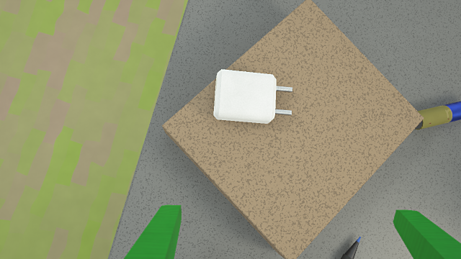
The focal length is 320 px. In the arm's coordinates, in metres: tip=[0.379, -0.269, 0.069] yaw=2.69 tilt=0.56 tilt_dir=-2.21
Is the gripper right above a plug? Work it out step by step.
Plug: at (247, 96)
Spot straight below the gripper: (230, 192)
Offset right in the picture ≈ 0.008 m
Offset up in the picture ≈ 0.072 m
Picture right, in the arm's axes = (cos(yaw), sin(yaw)) = (cos(2.69), sin(2.69)) = (-0.900, 0.436)
Picture up, in the arm's axes = (-sin(yaw), cos(yaw)) = (-0.436, -0.900)
Move = offset right × picture right + offset up × picture up = 0.008 × (-0.900, 0.436) + 0.072 × (-0.436, -0.900) = (-0.039, -0.061) m
New position = tip + move = (0.379, -0.269) + (-0.039, -0.061) = (0.340, -0.330) m
Length of the move = √((-0.039)² + (-0.061)²) = 0.072 m
Lined up (within 0.02 m)? 0.072 ≥ 0.02, so no
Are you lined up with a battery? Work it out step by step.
Battery: at (440, 115)
Spot straight below the gripper: (230, 192)
Offset right in the picture ≈ 0.207 m
Offset up in the picture ≈ 0.077 m
Picture right, in the arm's axes = (cos(yaw), sin(yaw)) = (cos(2.69), sin(2.69)) = (-0.900, 0.436)
Picture up, in the arm's axes = (-sin(yaw), cos(yaw)) = (-0.436, -0.900)
Move = offset right × picture right + offset up × picture up = 0.207 × (-0.900, 0.436) + 0.077 × (-0.436, -0.900) = (-0.220, 0.021) m
New position = tip + move = (0.379, -0.269) + (-0.220, 0.021) = (0.159, -0.248) m
Length of the move = √((-0.220)² + 0.021²) = 0.221 m
Lined up (within 0.02 m)? 0.221 ≥ 0.02, so no
